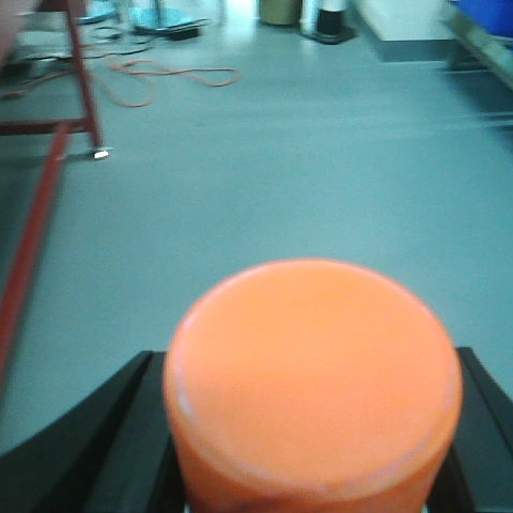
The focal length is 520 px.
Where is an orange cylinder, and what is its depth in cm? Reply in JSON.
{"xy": [312, 374], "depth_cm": 8.7}
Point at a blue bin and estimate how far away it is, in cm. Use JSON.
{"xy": [499, 16], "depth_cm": 212.9}
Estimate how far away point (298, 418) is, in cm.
8.2
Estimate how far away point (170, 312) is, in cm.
141.1
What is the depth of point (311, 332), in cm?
9.3
